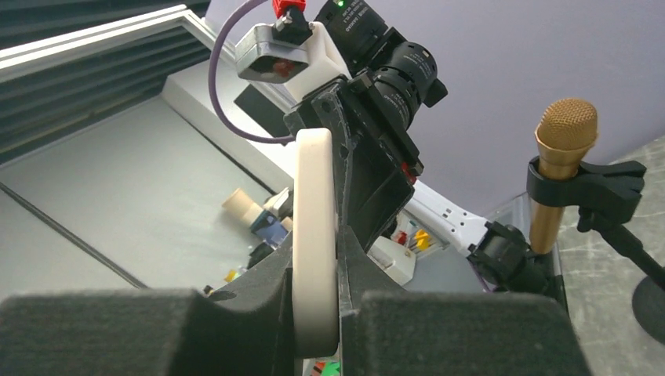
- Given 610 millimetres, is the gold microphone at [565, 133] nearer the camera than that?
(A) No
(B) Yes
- B
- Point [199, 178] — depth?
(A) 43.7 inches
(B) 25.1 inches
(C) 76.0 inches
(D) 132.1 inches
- D
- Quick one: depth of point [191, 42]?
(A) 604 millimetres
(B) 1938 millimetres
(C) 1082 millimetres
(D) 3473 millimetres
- D
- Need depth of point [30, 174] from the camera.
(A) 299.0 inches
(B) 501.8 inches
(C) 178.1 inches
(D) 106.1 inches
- D
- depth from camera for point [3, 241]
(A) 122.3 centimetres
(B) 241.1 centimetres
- B
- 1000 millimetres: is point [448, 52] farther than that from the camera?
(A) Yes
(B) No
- B
